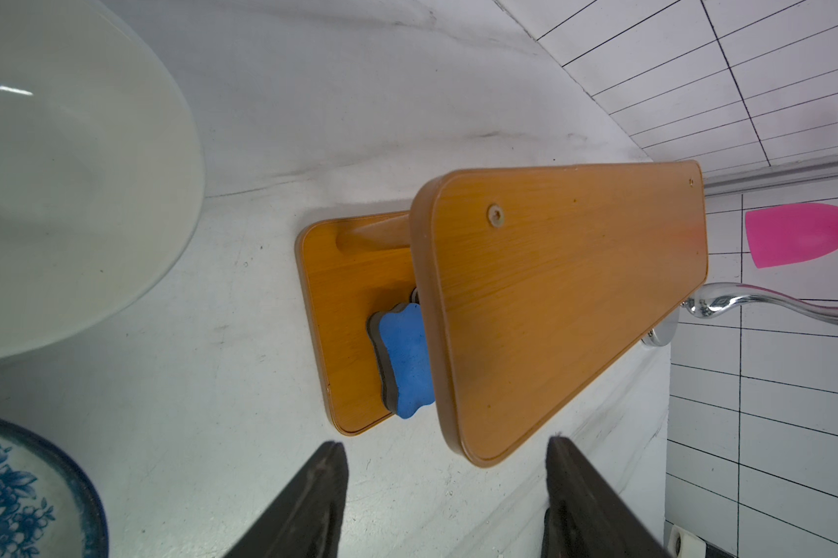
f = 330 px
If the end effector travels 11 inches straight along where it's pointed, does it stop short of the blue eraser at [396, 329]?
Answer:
no
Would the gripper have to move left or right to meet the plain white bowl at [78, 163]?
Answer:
left
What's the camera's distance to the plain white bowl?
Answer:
5.9 inches
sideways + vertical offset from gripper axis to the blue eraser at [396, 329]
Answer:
1.1 inches to the left, 1.9 inches down
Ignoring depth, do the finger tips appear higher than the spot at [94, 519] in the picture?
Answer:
yes
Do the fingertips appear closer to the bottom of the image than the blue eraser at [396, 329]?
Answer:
yes
